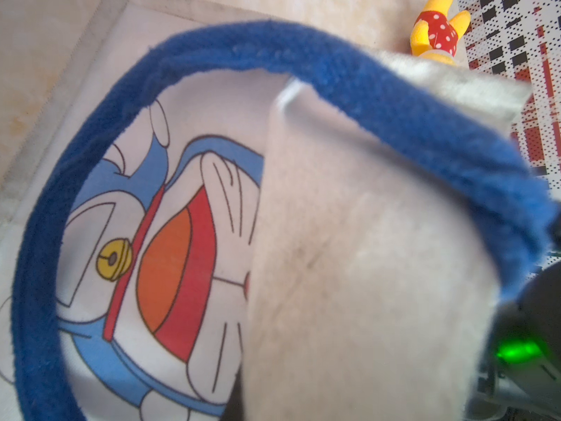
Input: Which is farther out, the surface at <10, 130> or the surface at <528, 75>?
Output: the surface at <528, 75>
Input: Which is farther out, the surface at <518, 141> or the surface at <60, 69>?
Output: the surface at <518, 141>
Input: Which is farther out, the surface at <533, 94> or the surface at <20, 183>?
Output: the surface at <533, 94>
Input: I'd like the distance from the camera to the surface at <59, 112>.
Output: around 212 millimeters
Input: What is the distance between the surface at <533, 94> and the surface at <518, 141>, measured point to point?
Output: around 92 millimeters
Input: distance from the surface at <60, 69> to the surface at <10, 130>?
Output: around 72 millimeters
